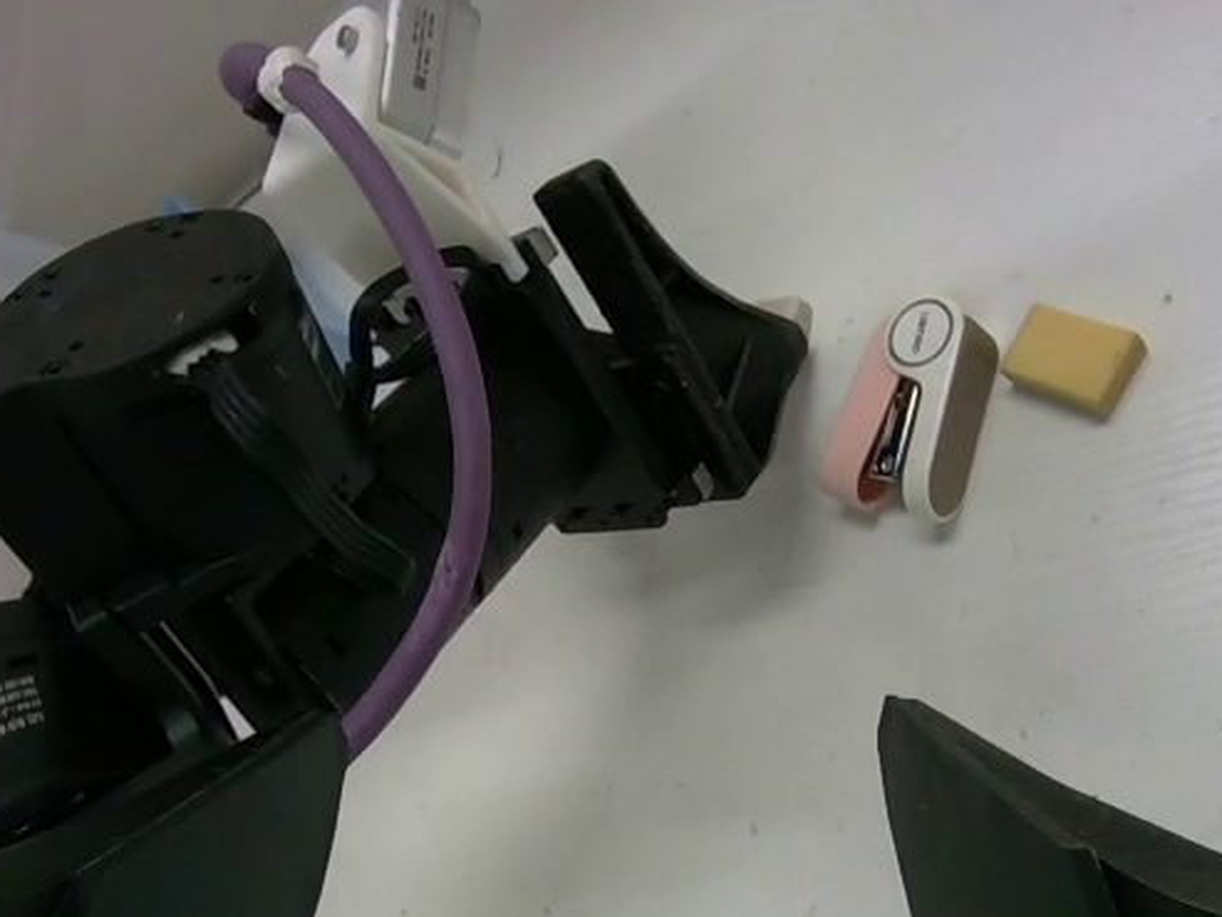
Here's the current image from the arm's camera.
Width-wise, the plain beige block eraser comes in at 3 centimeters.
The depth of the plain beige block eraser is 27 centimeters.
